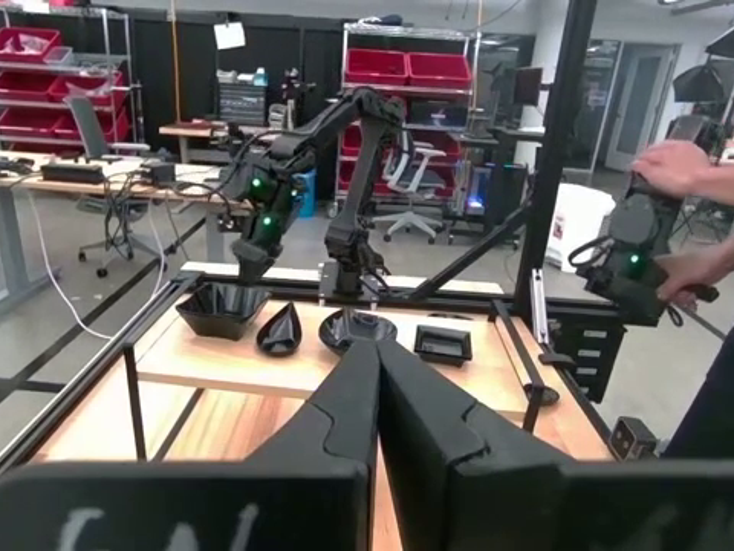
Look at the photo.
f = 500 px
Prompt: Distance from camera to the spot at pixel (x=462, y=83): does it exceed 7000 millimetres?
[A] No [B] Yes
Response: A

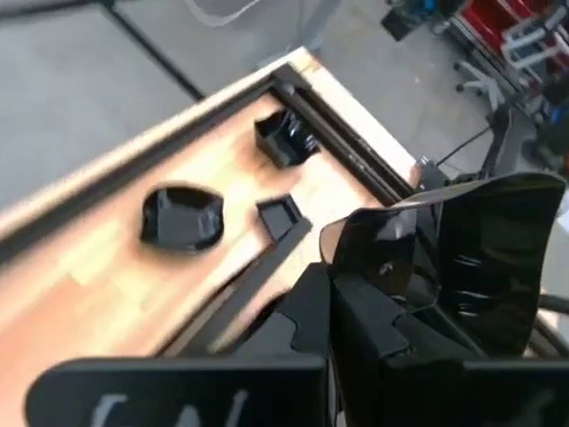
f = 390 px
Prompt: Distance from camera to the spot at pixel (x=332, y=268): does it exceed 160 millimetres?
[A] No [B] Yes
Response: A

